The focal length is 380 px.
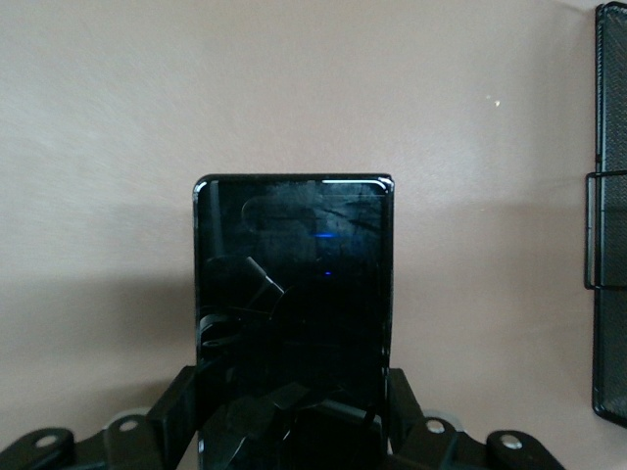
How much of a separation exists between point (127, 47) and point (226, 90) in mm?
44

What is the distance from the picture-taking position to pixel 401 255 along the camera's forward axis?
0.22 m

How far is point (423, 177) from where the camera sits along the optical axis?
0.23m

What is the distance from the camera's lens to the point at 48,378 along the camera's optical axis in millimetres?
154

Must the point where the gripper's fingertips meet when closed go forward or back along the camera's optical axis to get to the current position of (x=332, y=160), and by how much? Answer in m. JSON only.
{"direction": "forward", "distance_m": 0.039}

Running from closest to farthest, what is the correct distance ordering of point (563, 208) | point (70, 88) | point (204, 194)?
point (204, 194) → point (70, 88) → point (563, 208)

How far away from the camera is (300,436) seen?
13.6 cm

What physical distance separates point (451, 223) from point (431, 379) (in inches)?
3.82

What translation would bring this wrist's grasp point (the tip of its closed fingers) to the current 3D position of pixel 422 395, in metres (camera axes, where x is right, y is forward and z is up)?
(0.075, 0.066, -0.033)

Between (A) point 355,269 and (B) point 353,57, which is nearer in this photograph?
(A) point 355,269

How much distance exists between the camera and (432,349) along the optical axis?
0.23 m

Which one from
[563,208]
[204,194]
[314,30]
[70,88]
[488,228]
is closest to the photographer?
[204,194]

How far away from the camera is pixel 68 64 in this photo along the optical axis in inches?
6.09

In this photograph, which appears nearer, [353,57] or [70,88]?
[70,88]

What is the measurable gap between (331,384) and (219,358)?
41 mm

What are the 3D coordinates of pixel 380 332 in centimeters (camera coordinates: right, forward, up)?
(2.3, 13.5, -3.3)

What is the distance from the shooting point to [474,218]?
245 mm

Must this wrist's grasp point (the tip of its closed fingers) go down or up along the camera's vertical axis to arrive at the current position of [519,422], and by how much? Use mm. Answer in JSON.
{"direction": "down", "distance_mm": 67}

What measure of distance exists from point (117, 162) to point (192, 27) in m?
0.07

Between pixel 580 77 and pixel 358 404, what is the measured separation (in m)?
0.30

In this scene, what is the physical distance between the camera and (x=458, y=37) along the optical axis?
0.24 meters

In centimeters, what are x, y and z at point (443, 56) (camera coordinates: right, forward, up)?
(7.8, 23.2, 11.3)

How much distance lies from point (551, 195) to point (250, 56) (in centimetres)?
23.0

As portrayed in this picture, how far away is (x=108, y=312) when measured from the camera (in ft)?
0.53

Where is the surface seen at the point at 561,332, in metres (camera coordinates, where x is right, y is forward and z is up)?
(0.184, 0.283, -0.070)

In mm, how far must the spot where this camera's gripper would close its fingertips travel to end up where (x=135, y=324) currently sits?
74

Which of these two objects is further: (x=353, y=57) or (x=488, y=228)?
(x=488, y=228)
